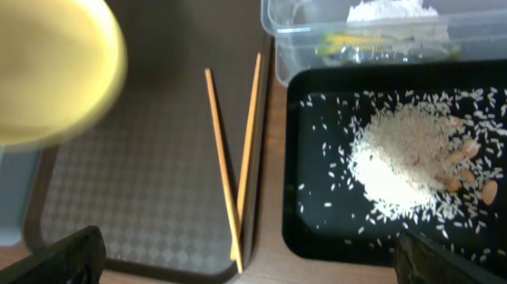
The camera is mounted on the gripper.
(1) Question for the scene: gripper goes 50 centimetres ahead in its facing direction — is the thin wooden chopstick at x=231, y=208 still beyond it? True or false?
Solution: false
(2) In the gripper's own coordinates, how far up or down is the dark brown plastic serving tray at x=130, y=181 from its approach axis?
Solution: down 11.9 centimetres
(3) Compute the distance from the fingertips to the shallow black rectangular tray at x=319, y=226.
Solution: approx. 22.1 centimetres
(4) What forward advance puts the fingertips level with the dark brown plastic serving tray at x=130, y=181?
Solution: approx. 24.1 centimetres
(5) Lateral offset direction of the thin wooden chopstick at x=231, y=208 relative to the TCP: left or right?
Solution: left
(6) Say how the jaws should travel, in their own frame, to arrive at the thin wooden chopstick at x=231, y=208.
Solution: left 1.6 centimetres, down 12.0 centimetres and forward 18.9 centimetres
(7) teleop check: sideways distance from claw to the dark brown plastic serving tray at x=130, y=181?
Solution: left 14.4 centimetres
